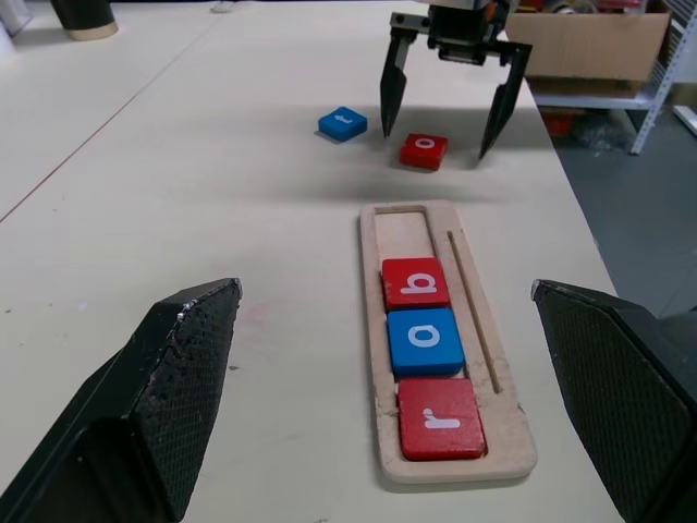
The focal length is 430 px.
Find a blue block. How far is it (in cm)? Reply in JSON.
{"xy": [425, 338], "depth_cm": 19.5}
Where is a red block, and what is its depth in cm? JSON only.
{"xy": [439, 413], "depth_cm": 16.9}
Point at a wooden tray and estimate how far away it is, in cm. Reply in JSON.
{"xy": [415, 229], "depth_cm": 26.3}
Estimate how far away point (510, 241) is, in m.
0.257
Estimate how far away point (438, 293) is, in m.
0.215
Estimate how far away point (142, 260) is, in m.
0.253
